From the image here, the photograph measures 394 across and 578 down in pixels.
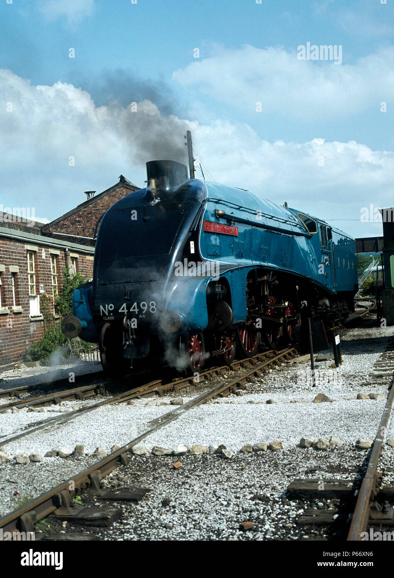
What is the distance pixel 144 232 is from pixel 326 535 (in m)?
6.66

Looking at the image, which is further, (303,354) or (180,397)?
(303,354)

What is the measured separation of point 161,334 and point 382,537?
5.80m

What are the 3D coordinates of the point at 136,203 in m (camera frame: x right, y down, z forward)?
(-1.09, -1.54, 9.86)

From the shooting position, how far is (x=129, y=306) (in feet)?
29.3

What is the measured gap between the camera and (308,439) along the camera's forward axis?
5.34 metres

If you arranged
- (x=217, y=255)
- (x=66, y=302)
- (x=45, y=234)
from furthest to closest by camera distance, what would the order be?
1. (x=45, y=234)
2. (x=66, y=302)
3. (x=217, y=255)

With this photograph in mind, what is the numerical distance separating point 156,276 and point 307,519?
565 centimetres

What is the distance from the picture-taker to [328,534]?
3434 mm

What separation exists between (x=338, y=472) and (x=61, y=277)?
49.1 feet

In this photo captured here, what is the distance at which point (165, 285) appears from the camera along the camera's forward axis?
28.5 feet

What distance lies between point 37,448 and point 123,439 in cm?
90

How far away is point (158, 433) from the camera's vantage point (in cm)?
601

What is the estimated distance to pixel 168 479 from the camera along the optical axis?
4676 millimetres

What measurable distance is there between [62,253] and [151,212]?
32.0ft

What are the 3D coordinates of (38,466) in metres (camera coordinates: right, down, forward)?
(-1.50, 1.69, 5.19)

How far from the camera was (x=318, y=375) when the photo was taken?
9.88 metres

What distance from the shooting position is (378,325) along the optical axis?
20.2 m

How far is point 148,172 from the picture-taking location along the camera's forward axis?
9.96 meters

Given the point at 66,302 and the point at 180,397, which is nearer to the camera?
the point at 180,397

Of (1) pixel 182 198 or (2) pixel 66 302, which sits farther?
(2) pixel 66 302

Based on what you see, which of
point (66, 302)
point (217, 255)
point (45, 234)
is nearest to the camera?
point (217, 255)

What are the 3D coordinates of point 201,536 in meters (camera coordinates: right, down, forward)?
(0.03, 1.60, 3.54)
